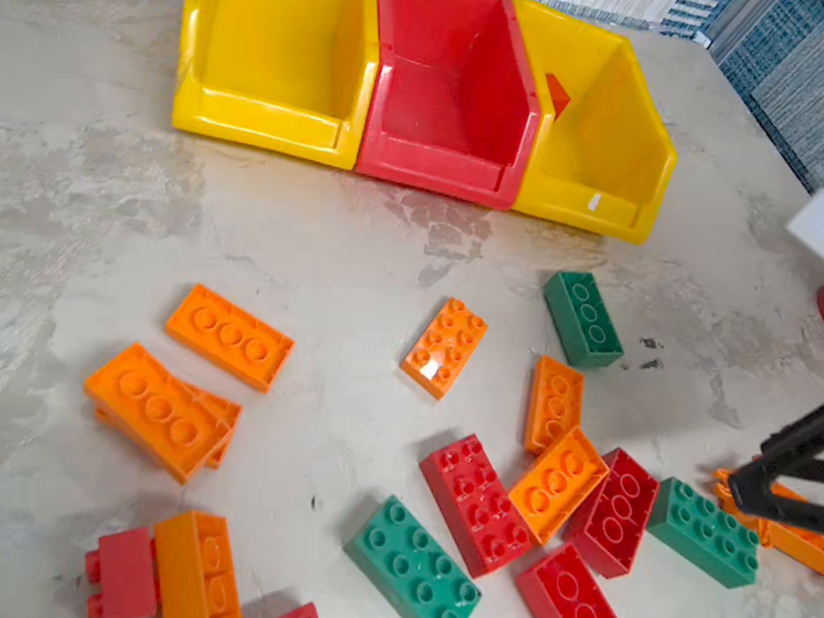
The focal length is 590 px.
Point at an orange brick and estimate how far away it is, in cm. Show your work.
Location: (207, 326)
Endpoints: (178, 307), (280, 368)
Span in pixels = sqrt((280 - 178)^2 + (368 - 307)^2) = 119 px
Real span ≈ 6.3 cm
Depth = focal length * real span / span in pixels = 590 * 6.3 / 119 = 31.2 cm
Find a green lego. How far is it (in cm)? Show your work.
Location: (569, 293)
Endpoints: (561, 271), (599, 366)
Span in pixels = sqrt((599 - 561)^2 + (366 - 271)^2) = 102 px
Real span ≈ 7.2 cm
Depth = focal length * real span / span in pixels = 590 * 7.2 / 102 = 41.6 cm
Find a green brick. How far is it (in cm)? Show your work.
Location: (394, 548)
Endpoints: (387, 599), (444, 551)
Span in pixels = sqrt((444 - 387)^2 + (599 - 551)^2) = 75 px
Real span ≈ 3.5 cm
Depth = focal length * real span / span in pixels = 590 * 3.5 / 75 = 27.5 cm
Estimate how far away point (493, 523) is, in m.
0.316
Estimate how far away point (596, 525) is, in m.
0.338
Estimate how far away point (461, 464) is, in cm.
32.6
